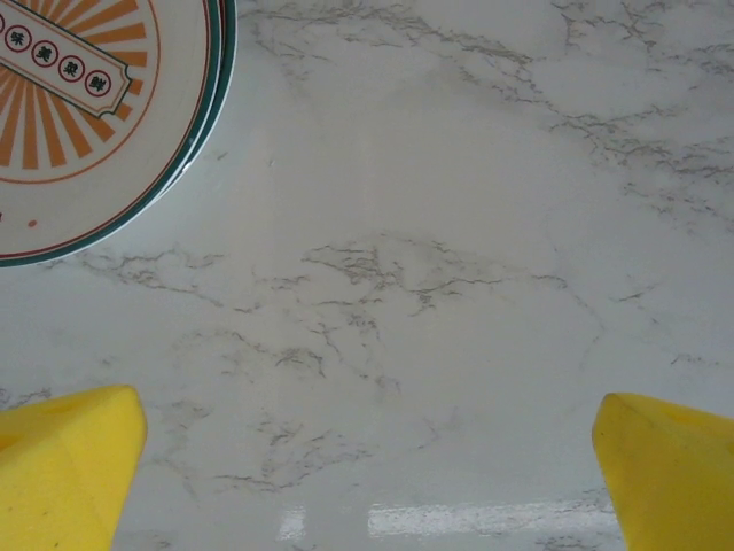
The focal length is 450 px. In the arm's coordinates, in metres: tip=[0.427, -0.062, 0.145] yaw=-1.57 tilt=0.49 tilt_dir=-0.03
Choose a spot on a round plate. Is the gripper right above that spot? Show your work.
Round plate: at (108, 80)
Going straight down, the gripper lands at: (367, 326)
Error right in the image ~ -0.123 m
Error up in the image ~ 0.116 m
Image right, in the arm's axes = (cos(yaw), sin(yaw)) = (cos(-1.57), sin(-1.57)) = (0.001, -1.000)
Image up, in the arm's axes = (-sin(yaw), cos(yaw)) = (1.000, 0.001)
Move = error right * image right + error up * image up = -0.123 * (0.001, -1.000) + 0.116 * (1.000, 0.001) = (0.116, 0.123) m
New position = tip + move = (0.427, -0.062) + (0.116, 0.123) = (0.543, 0.061) m
Distance to move = sqrt(0.116**2 + 0.123**2) = 0.169 m
Lined up (within 0.02 m)? 0.169 >= 0.02, so no
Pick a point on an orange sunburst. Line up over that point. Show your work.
Orange sunburst: at (54, 140)
Going straight down, the gripper lands at: (367, 326)
Error right in the image ~ -0.149 m
Error up in the image ~ 0.087 m
Image right, in the arm's axes = (cos(yaw), sin(yaw)) = (cos(-1.57), sin(-1.57)) = (0.001, -1.000)
Image up, in the arm's axes = (-sin(yaw), cos(yaw)) = (1.000, 0.001)
Move = error right * image right + error up * image up = -0.149 * (0.001, -1.000) + 0.087 * (1.000, 0.001) = (0.087, 0.149) m
New position = tip + move = (0.427, -0.062) + (0.087, 0.149) = (0.514, 0.087) m
Distance to move = sqrt(0.087**2 + 0.149**2) = 0.173 m
Lined up to begin with (within 0.02 m)? 0.173 >= 0.02, so no
